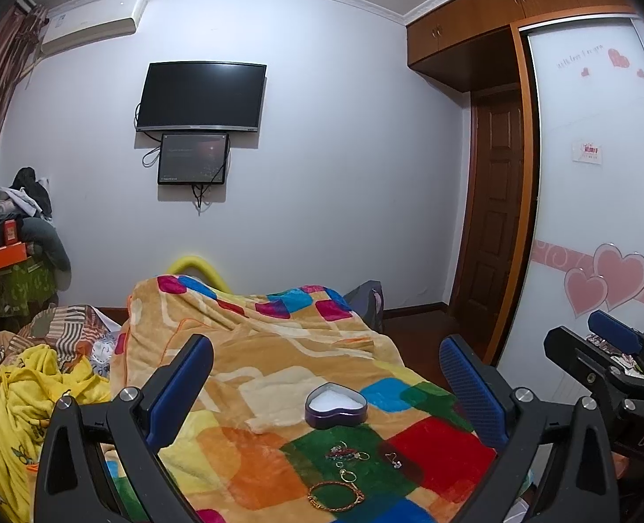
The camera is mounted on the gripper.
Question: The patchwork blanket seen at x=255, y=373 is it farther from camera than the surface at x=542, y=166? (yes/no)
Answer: No

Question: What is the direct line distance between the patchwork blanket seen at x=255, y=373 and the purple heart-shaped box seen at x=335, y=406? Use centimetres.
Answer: 18.0 cm

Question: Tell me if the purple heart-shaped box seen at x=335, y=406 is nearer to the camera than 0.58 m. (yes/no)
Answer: Yes

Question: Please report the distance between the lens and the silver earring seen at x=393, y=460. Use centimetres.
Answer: 30.1 cm

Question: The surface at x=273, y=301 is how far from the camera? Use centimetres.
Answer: 100.9 cm

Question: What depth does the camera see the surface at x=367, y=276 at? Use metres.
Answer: 1.968 m

